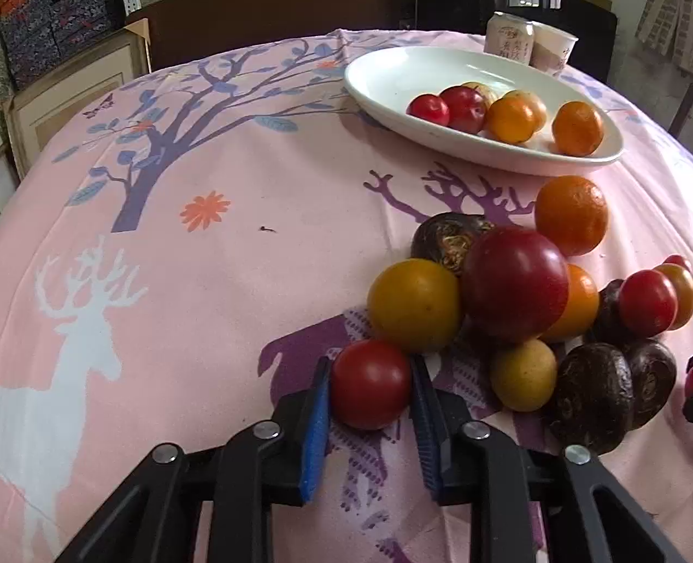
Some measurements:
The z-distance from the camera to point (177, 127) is 27 cm.
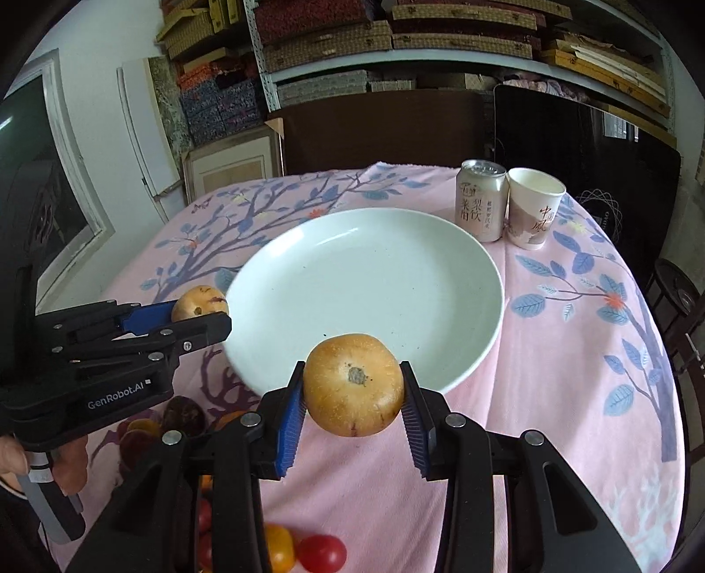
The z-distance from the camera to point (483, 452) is 6 cm.
